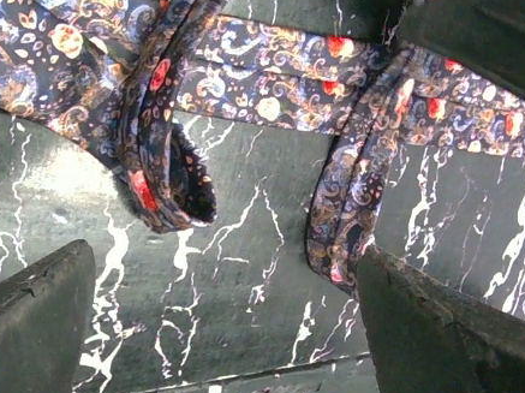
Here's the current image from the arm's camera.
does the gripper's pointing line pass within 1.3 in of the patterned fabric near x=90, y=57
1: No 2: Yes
1
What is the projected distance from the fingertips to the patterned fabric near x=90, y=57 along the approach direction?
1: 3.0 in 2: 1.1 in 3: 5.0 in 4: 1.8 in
1
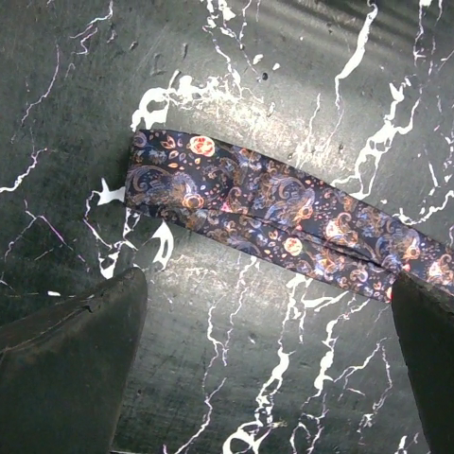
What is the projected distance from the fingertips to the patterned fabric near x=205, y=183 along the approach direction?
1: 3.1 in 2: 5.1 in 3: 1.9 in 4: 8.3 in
1
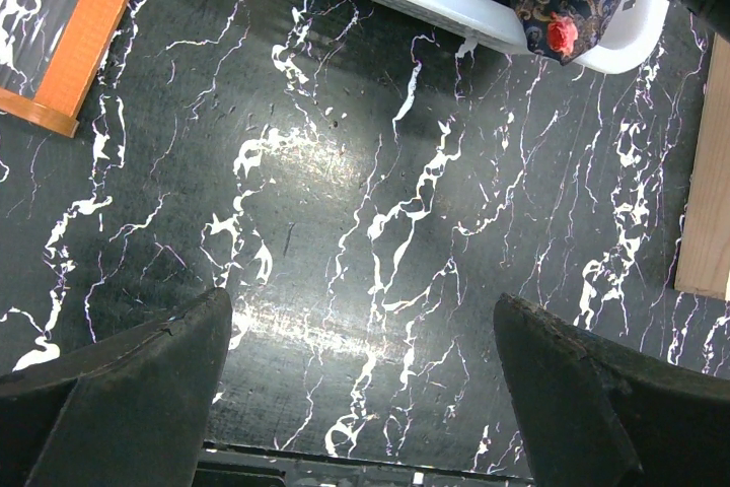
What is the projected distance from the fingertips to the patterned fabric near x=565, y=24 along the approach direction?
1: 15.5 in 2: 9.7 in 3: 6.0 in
3
